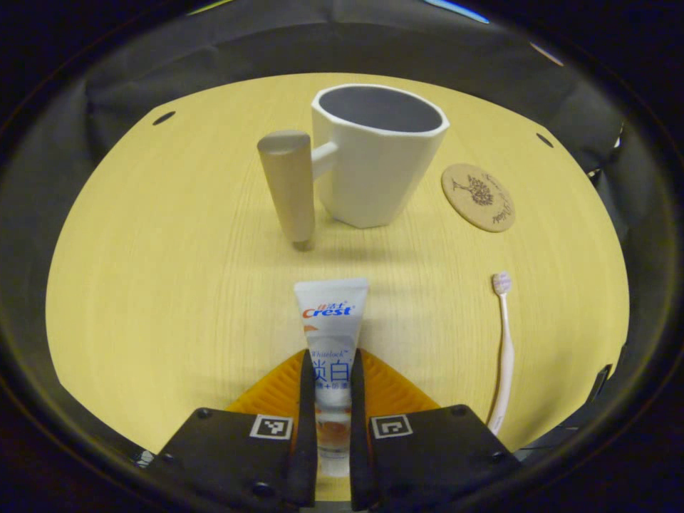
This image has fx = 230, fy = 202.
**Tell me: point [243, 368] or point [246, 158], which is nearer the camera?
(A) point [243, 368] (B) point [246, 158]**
(A)

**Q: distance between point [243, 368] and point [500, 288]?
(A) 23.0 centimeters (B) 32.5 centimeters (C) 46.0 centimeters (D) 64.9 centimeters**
(A)

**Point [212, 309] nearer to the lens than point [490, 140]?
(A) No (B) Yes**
(B)

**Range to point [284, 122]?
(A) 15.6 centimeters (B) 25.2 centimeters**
(B)

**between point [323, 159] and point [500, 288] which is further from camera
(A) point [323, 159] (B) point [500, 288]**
(B)

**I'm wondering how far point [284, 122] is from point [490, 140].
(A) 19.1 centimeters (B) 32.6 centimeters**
(B)

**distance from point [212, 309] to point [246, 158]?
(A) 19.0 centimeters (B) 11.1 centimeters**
(A)

